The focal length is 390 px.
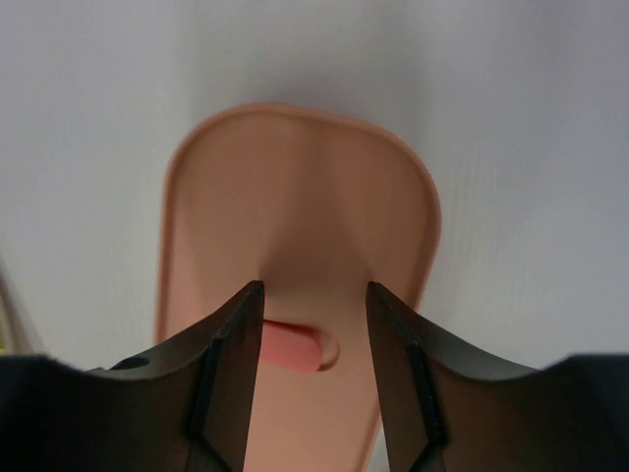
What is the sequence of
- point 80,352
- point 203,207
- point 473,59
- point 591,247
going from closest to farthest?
point 203,207, point 473,59, point 591,247, point 80,352

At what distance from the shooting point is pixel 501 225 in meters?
0.18

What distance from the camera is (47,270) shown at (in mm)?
212

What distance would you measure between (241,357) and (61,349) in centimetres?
18.5

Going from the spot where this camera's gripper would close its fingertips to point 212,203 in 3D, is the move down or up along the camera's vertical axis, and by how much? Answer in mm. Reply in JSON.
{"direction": "up", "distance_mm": 33}

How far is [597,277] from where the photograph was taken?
189mm

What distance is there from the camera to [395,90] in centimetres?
16.9

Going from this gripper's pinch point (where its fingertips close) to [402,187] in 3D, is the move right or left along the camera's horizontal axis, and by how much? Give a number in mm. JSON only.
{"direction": "right", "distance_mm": 31}

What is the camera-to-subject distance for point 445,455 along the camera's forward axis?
67mm

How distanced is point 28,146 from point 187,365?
18.4 centimetres

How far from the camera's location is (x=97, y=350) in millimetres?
227

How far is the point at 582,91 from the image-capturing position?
0.534 feet

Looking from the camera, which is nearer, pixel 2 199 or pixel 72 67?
pixel 72 67

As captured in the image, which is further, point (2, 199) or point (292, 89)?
point (2, 199)

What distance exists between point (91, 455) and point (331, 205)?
10.7 cm

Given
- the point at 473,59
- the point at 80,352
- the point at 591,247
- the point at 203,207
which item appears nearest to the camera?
the point at 203,207

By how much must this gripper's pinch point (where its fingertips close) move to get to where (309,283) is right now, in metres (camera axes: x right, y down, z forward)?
(-0.002, -0.003, 0.001)

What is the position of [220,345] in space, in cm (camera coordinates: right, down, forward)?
(-2.2, 2.4, 8.6)

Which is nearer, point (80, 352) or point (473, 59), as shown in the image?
point (473, 59)

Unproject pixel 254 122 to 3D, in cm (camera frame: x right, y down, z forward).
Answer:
(-2.2, -4.0, 13.0)

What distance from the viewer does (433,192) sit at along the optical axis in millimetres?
135

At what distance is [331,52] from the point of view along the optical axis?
166mm

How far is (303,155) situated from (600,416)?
0.12 meters

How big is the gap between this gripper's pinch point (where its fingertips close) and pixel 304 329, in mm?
19

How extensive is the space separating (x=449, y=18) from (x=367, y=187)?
8.5 cm

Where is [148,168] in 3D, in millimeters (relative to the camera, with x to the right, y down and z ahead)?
(-84, -35, 189)

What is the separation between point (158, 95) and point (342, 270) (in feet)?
0.39
